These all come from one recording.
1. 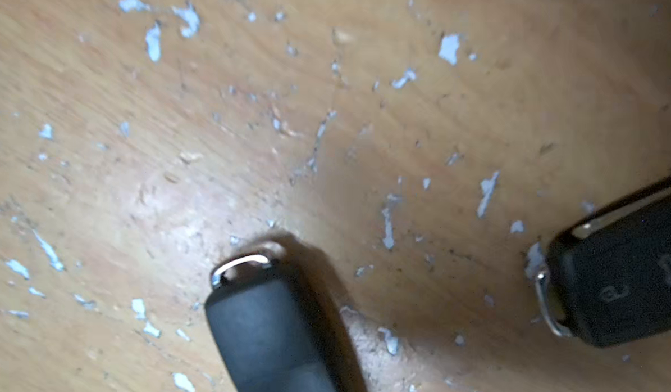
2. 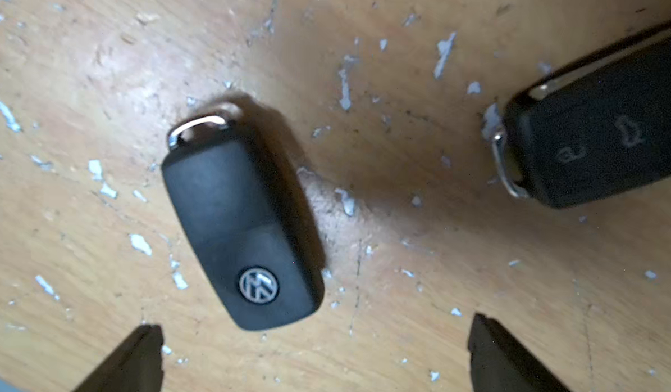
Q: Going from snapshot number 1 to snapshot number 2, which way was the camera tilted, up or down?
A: down
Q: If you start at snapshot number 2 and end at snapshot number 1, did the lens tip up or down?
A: up
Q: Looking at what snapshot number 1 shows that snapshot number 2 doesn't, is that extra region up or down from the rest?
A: up
